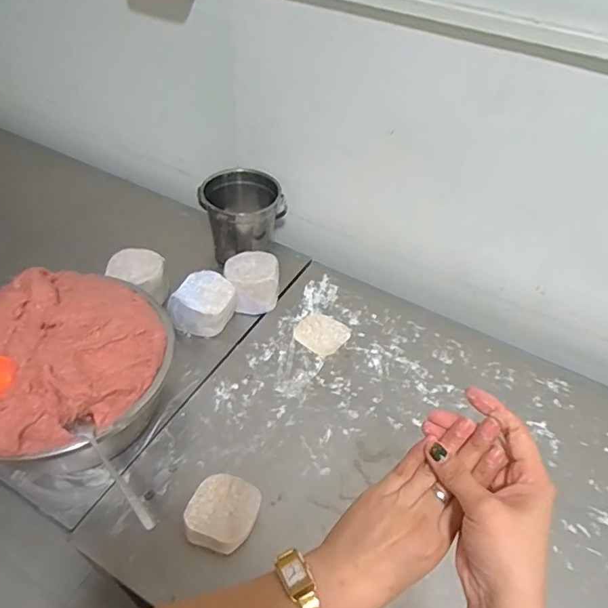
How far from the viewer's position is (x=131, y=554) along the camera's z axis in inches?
22.06

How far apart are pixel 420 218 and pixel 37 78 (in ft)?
4.07

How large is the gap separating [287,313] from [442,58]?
0.44 meters

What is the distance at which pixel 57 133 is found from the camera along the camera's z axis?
1565mm

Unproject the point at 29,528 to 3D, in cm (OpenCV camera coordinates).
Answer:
(-80.0, 65.4, 136.8)

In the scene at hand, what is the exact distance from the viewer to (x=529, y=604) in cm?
28.3

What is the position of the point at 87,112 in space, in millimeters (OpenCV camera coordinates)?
(-664, -577, 1551)

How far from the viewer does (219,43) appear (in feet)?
2.68

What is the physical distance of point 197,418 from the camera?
69.0 centimetres

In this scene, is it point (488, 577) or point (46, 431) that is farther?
point (46, 431)

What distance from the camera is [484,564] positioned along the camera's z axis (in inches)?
11.67

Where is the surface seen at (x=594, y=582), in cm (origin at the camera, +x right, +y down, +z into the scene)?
(34.4, 33.2, 57.4)

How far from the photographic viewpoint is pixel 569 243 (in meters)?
0.77

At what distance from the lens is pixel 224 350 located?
2.581 ft

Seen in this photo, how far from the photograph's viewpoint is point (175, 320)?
30.47 inches

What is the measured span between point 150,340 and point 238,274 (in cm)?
23.4

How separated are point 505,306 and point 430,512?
1.863ft

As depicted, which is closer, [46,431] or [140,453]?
[46,431]

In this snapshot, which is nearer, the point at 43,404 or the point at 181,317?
the point at 43,404

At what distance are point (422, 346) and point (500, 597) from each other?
543 mm

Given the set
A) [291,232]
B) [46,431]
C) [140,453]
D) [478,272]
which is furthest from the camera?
[291,232]

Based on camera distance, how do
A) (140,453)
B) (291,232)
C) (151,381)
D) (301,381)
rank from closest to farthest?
1. (151,381)
2. (140,453)
3. (301,381)
4. (291,232)

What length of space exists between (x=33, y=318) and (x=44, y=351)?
5.4 centimetres
